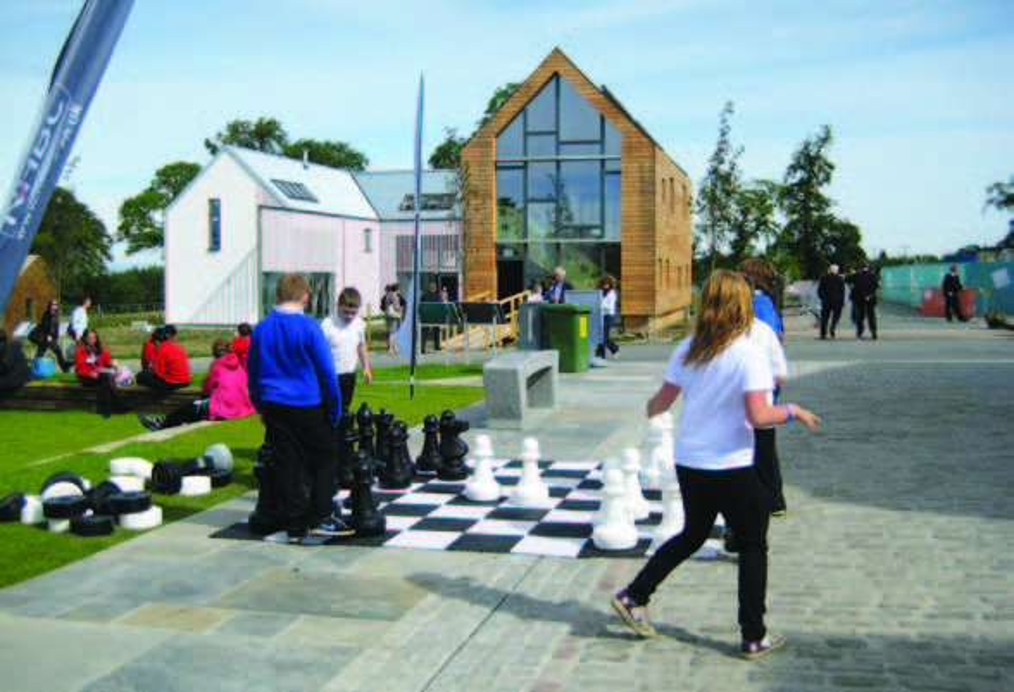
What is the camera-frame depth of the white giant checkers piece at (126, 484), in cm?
734.8
